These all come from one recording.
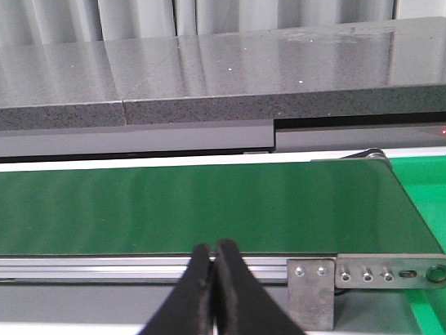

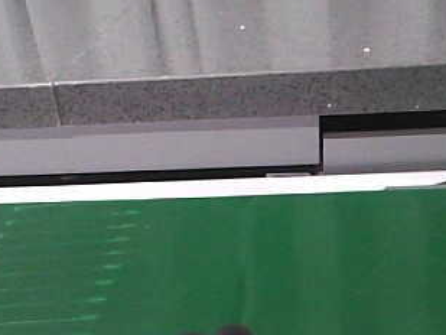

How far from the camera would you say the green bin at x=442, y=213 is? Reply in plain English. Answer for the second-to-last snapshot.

Close to 0.448m.

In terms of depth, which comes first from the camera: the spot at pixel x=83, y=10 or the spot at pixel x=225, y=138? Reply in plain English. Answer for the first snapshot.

The spot at pixel x=225, y=138 is closer to the camera.

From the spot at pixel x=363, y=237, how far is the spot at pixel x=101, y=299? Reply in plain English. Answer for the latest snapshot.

Straight line: 0.140m.

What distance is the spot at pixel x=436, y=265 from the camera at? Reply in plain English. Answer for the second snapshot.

About 0.350m from the camera.

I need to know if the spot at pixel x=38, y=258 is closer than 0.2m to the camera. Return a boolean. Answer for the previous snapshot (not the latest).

false

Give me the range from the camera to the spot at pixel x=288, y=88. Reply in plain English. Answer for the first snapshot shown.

Approximately 0.588m.

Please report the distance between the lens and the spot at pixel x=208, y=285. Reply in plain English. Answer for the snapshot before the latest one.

It's roughly 0.088m from the lens.

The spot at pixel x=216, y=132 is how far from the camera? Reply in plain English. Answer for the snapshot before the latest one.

The depth is 0.617m.

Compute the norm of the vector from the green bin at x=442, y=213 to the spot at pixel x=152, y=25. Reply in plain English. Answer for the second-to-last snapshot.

Roughly 0.979m in a straight line.

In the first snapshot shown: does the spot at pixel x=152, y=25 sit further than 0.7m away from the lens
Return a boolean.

true

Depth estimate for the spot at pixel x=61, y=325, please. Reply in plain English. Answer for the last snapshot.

It's 0.328m away.

